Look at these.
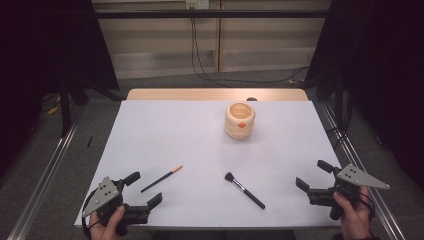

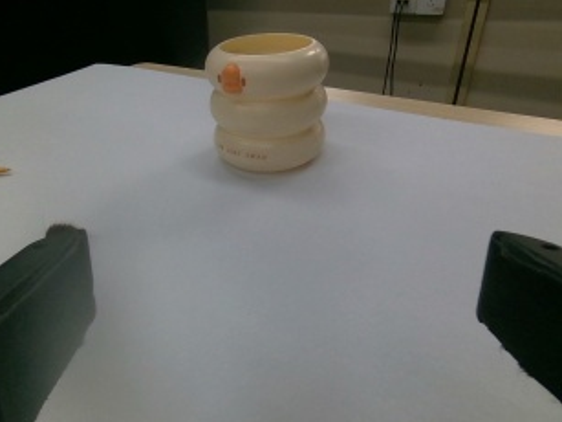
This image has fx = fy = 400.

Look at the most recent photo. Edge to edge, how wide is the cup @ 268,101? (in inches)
3.7
